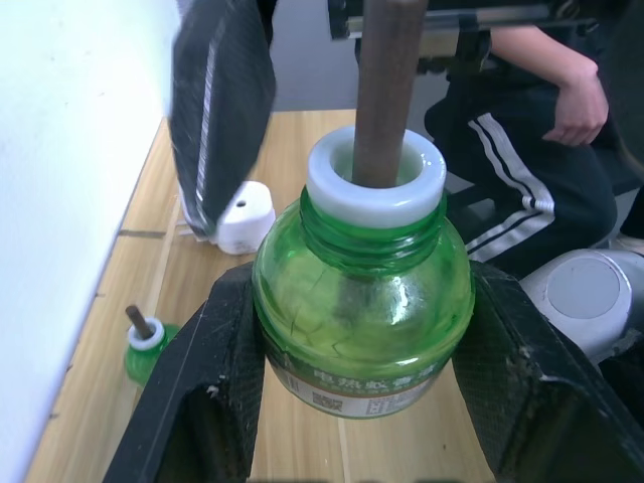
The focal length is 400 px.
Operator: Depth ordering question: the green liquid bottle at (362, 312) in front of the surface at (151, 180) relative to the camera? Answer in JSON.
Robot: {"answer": true}
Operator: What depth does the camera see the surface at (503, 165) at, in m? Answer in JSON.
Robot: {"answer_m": 0.835}
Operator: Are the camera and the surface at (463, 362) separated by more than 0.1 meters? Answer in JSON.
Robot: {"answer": false}
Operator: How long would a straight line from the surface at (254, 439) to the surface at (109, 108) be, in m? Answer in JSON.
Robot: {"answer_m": 0.421}
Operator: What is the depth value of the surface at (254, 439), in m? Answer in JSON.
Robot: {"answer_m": 0.072}
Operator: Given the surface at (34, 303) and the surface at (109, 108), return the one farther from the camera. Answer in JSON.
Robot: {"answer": "surface at (109, 108)"}
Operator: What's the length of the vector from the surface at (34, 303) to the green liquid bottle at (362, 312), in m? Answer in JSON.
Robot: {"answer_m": 0.299}
